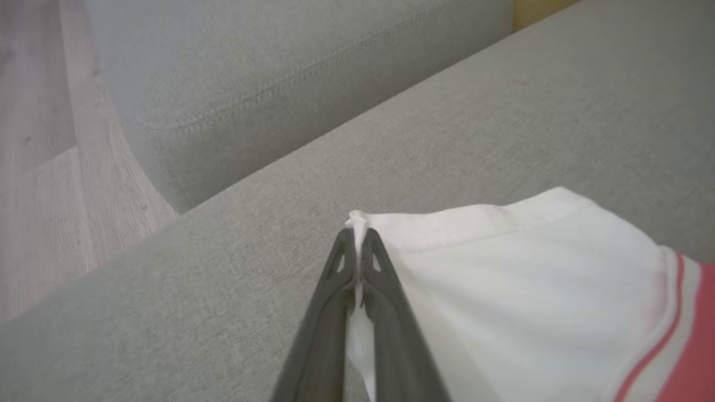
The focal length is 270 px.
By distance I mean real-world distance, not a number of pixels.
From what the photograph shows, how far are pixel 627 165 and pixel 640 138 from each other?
27 mm

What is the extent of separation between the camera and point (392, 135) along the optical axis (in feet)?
0.625

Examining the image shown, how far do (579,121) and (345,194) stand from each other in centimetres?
15.7

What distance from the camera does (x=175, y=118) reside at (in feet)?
0.853

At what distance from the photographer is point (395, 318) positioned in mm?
69

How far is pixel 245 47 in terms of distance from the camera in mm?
276

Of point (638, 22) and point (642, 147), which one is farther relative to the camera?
point (638, 22)

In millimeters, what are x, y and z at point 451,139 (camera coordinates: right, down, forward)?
(61, -48, 178)

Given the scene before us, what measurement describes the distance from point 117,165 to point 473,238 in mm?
872

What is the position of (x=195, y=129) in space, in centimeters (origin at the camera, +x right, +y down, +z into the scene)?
(-15.8, -8.2, 26.3)

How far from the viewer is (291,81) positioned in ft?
0.922

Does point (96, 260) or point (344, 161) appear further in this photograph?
point (96, 260)

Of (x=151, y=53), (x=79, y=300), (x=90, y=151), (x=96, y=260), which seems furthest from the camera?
(x=90, y=151)

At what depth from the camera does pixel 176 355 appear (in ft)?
0.426

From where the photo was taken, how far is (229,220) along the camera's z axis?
17.2 cm

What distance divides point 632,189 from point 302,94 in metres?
0.279

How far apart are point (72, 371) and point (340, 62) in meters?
0.323

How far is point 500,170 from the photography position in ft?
0.520

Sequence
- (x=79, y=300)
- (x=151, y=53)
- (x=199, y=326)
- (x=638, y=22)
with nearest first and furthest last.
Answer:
(x=199, y=326) < (x=79, y=300) < (x=638, y=22) < (x=151, y=53)

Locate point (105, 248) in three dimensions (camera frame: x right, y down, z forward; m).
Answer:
(-0.545, 0.076, 0.571)

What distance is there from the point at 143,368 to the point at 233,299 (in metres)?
0.053

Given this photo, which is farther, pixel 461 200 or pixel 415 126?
pixel 415 126

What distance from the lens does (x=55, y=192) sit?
0.650 metres
